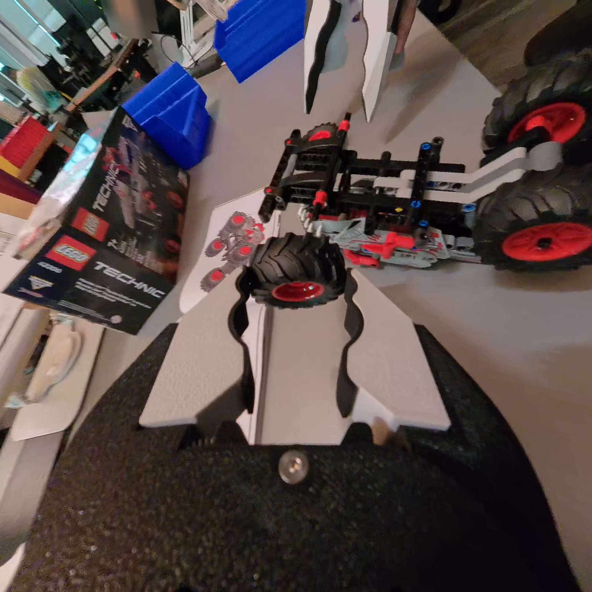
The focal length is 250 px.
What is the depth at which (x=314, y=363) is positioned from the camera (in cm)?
21.9

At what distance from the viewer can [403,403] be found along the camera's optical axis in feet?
0.217

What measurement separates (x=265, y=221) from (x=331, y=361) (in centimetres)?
12.7

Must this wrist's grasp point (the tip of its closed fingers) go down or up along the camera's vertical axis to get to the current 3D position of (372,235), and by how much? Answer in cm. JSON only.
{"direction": "up", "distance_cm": 2.9}

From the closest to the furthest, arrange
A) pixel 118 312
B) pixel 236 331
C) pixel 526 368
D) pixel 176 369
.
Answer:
pixel 176 369 < pixel 236 331 < pixel 526 368 < pixel 118 312

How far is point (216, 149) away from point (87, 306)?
0.369 meters

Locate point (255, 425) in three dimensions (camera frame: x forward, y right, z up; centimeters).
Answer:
(21.5, -3.5, -11.2)

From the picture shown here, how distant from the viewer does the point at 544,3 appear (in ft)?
4.082

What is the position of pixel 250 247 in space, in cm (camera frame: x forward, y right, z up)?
(31.6, -5.8, 6.1)

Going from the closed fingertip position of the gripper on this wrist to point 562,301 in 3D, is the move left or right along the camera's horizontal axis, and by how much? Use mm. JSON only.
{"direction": "right", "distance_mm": 173}

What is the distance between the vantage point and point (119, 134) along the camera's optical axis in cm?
35.6

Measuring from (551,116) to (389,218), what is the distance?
0.307 ft

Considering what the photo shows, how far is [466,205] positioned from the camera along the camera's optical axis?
6.06 inches

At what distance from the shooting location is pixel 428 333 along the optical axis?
0.090 meters

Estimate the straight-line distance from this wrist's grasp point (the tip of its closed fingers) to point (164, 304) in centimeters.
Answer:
27.6

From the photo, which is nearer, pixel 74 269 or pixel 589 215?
pixel 589 215

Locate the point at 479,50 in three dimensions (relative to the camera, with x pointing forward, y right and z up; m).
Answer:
(1.310, 0.970, 1.295)

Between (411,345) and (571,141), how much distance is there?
0.535 feet

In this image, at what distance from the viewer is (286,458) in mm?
52

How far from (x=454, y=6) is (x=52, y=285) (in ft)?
7.049

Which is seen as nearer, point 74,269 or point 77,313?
point 74,269

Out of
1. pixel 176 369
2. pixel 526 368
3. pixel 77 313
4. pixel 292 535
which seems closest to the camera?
pixel 292 535

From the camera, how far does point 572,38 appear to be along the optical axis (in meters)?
0.275

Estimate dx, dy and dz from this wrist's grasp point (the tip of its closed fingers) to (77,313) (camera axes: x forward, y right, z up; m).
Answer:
(0.143, -0.260, -0.036)

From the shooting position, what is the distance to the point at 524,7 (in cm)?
129.3

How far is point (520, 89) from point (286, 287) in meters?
0.161

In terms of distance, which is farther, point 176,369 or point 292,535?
point 176,369
